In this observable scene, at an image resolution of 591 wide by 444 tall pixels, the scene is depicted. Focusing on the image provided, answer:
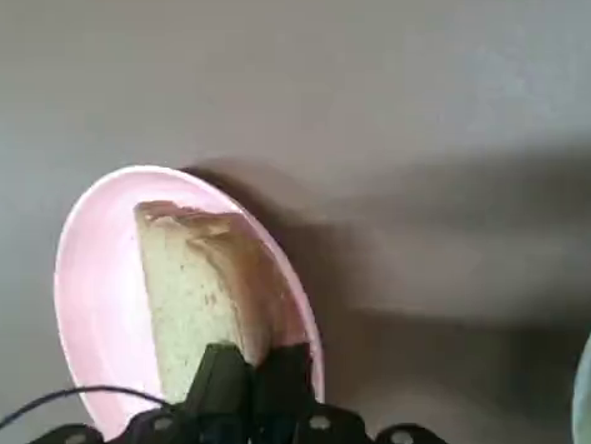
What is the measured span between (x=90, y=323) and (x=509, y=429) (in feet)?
0.832

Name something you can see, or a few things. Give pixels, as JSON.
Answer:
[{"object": "slice", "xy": [186, 287]}]

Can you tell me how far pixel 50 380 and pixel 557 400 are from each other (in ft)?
1.209

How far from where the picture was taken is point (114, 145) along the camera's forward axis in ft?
0.993

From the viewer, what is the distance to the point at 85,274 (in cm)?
30.8

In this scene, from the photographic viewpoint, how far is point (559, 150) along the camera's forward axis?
0.178 m

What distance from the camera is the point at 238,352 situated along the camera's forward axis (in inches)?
5.53

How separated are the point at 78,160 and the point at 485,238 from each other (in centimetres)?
26.2

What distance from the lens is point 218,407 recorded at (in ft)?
0.369

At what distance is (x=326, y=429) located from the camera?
3.96 inches

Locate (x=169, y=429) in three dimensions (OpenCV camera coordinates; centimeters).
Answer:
(-2.6, 4.3, 10.1)

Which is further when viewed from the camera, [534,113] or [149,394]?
[149,394]

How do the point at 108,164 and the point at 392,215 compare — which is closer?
the point at 392,215

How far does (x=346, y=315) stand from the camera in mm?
237

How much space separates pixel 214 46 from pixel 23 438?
0.398 metres

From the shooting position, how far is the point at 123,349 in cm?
31.9

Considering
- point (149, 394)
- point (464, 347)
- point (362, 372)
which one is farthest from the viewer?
point (149, 394)

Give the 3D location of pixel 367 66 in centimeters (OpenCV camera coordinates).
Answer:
(3.1, -6.8, 21.0)
